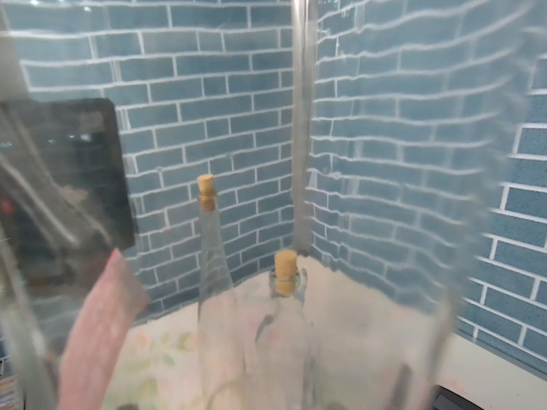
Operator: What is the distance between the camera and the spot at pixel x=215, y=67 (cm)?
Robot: 60.6 cm
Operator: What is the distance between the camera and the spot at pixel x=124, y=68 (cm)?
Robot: 47.2 cm
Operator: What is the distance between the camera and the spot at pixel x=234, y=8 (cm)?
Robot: 64.0 cm
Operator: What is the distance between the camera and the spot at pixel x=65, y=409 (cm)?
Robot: 15.1 cm
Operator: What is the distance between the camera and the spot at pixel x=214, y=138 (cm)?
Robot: 63.1 cm
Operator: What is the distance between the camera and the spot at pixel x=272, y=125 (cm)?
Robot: 62.9 cm
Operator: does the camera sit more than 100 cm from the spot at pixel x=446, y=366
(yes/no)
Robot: no
